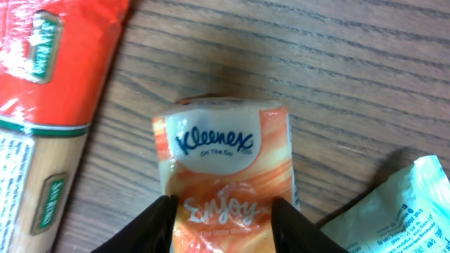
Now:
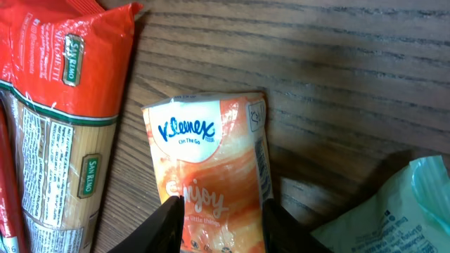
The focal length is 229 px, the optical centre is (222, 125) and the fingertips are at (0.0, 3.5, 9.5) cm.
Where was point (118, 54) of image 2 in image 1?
[105, 44]
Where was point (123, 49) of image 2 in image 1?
[110, 39]
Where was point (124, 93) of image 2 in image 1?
[102, 94]
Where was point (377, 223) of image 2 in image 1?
[392, 216]
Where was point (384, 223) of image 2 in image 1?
[404, 215]
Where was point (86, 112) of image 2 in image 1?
[56, 120]
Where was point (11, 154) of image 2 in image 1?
out of view
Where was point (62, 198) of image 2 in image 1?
[5, 240]
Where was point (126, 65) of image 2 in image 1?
[110, 58]
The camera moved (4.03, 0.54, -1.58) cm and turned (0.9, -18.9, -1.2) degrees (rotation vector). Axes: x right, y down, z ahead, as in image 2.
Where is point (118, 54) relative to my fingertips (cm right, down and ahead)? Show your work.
Match in image 1: (105, 44)
Lens distortion: small
Without the rotation = (105, 44) rotated by (-0.9, 18.9, 1.2) degrees = (191, 54)
Disparity in x = 191 - 118 = 73 px
Pixels from centre = 191 - 222 = -31 px
Depth = (focal length × move right - pixels from centre × move ahead) / disparity = (229 × 4.03 - (-31) × (-1.58)) / 73 = (922.87 - 48.98) / 73 = 873.89 / 73 = 12.0 cm
Right of the camera = (x - centre x) × depth / focal length = (118 - 222) × 12.0 / 229 = -5.4 cm
Down from the camera = (y - centre y) × depth / focal length = (54 - 125) × 12.0 / 229 = -3.7 cm
Offset = (right, down, depth) - fingertips = (-5.4, -3.7, 12.0) - (0.0, 3.5, 9.5) = (-5.4, -7.2, 2.5) cm
Would closing now pinch that exact spot? no
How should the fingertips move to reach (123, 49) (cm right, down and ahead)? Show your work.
Match in image 1: (110, 39)
Lens distortion: small
Without the rotation = (110, 39) rotated by (-0.9, 18.9, 1.2) degrees = (195, 50)
Disparity in x = 195 - 123 = 72 px
Pixels from centre = 195 - 222 = -27 px
Depth = (focal length × move right - pixels from centre × move ahead) / disparity = (229 × 4.03 - (-27) × (-1.58)) / 72 = (922.87 - 42.66) / 72 = 880.21 / 72 = 12.2 cm
Right of the camera = (x - centre x) × depth / focal length = (123 - 222) × 12.2 / 229 = -5.3 cm
Down from the camera = (y - centre y) × depth / focal length = (49 - 125) × 12.2 / 229 = -4.0 cm
Offset = (right, down, depth) - fingertips = (-5.3, -4.0, 12.2) - (0.0, 3.5, 9.5) = (-5.3, -7.5, 2.7) cm
Would closing now pinch that exact spot? no
